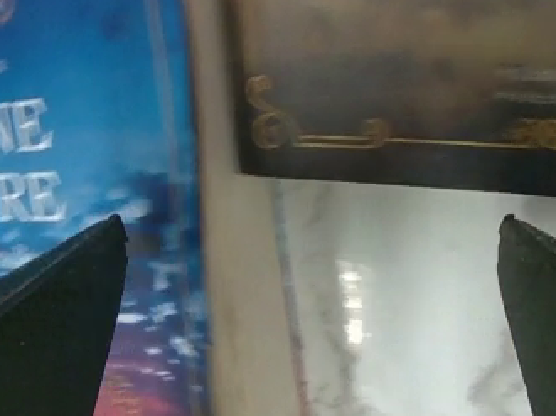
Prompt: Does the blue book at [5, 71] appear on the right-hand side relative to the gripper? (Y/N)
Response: N

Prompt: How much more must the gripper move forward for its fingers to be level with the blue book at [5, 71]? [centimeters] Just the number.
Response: 4.4

